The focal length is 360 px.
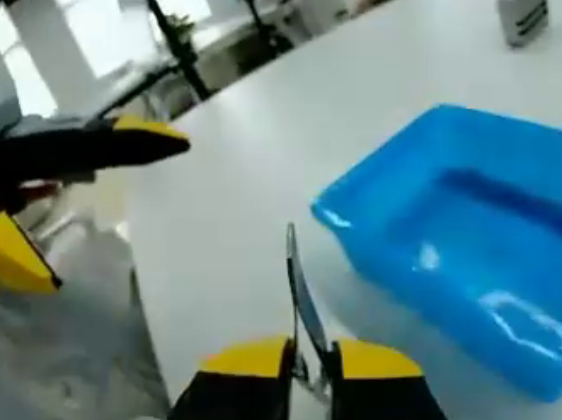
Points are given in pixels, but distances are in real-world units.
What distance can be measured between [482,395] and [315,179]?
23.3 cm

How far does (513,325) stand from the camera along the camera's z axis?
5.67 inches

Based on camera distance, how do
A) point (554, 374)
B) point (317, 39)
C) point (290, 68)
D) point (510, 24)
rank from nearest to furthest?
point (554, 374)
point (510, 24)
point (290, 68)
point (317, 39)

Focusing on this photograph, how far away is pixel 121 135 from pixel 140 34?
715mm

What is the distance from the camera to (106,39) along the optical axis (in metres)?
3.335

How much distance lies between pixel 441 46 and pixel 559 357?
473 millimetres

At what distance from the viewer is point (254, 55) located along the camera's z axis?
2.496 metres

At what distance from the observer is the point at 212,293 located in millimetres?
267

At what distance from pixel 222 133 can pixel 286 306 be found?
35.9 cm

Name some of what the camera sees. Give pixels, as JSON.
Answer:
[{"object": "tweezers", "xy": [298, 291]}]

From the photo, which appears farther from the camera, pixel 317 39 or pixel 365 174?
pixel 317 39

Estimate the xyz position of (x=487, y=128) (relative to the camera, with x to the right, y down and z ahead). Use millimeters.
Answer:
(128, -48, 194)

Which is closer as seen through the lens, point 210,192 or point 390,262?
point 390,262

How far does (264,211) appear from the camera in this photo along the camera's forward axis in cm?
32.1

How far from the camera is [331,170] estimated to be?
323 millimetres

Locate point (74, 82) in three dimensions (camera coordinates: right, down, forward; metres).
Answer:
(-2.350, -1.336, 3.383)

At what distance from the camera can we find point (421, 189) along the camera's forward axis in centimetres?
23.7

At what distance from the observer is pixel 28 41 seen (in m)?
2.976
